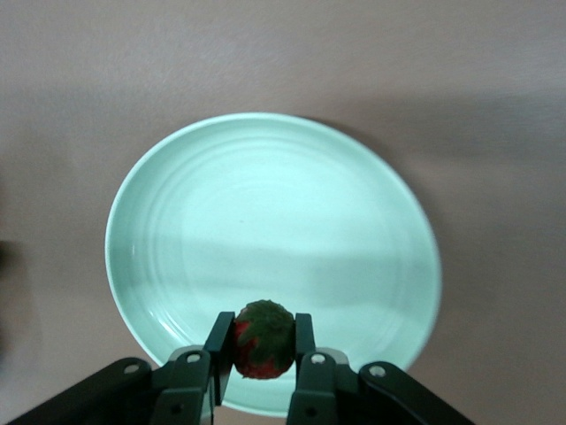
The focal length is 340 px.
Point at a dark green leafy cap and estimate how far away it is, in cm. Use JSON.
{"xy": [264, 340], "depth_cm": 13.9}
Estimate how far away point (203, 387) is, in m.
0.10
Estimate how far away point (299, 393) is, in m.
0.09
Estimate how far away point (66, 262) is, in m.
0.25
